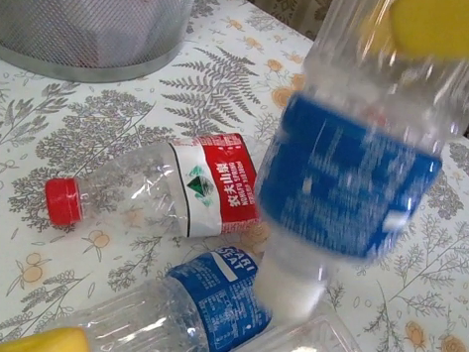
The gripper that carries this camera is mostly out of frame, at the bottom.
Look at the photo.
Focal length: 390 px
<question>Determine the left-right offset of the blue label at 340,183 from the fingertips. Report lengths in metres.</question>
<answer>right by 0.020</answer>
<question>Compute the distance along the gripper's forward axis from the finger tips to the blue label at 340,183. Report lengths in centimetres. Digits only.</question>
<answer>4.9</answer>
